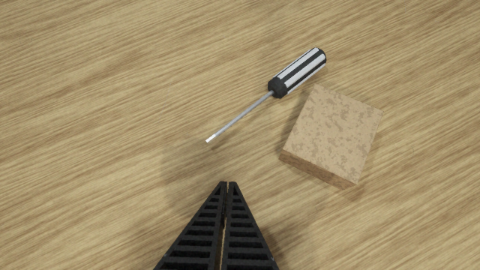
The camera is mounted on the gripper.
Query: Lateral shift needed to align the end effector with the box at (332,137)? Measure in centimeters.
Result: The TCP must translate sideways to align with the box at (332,137), by 7.9 centimeters right.
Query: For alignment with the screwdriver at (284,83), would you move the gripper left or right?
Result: The screwdriver at (284,83) lies to the gripper's right.
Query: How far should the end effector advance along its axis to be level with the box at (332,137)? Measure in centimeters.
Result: Depth-wise, along the approach, the box at (332,137) lies in front of the fingers by 5.5 centimeters.
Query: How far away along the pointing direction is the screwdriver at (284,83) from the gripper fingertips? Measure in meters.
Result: Ignoring sideways offset, the screwdriver at (284,83) is ahead of the fingertips along the gripper's pointing direction by 0.110 meters.
